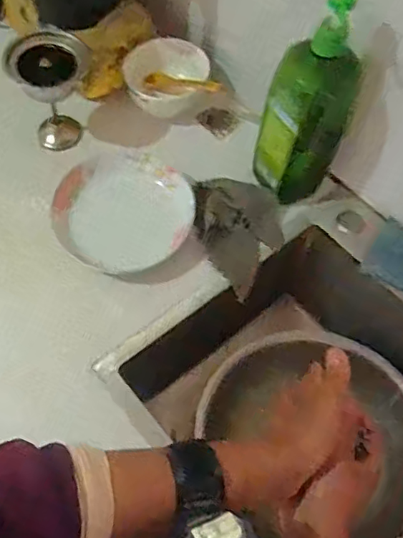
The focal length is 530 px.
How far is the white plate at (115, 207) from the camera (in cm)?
75.0
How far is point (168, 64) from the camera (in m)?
0.782
